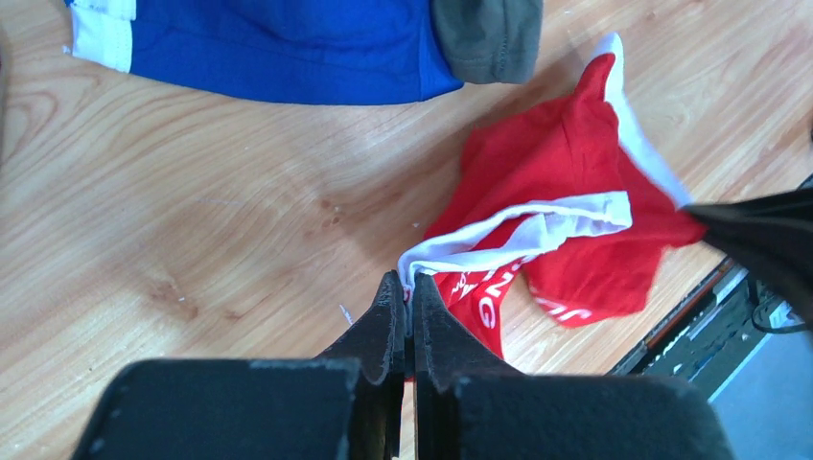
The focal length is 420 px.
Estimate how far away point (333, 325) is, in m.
0.251
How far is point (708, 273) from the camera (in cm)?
41.7
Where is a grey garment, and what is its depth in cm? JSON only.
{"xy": [486, 29], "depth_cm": 19.9}
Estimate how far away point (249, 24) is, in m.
0.181
